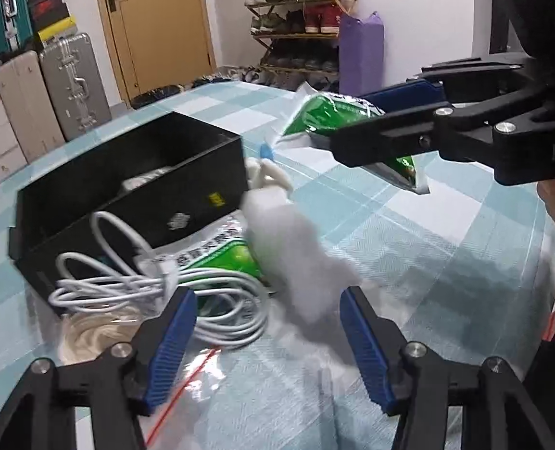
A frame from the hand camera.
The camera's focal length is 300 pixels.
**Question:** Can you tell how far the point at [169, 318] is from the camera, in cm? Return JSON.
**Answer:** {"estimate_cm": 9.3}

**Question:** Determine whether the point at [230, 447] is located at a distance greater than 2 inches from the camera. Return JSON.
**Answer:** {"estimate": true}

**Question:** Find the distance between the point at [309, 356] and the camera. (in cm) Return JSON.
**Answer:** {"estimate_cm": 15.7}

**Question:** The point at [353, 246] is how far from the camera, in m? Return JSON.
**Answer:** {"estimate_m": 0.218}

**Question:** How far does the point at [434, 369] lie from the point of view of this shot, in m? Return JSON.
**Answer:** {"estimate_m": 0.063}

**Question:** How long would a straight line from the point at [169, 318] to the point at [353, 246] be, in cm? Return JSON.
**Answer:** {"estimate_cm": 15.7}

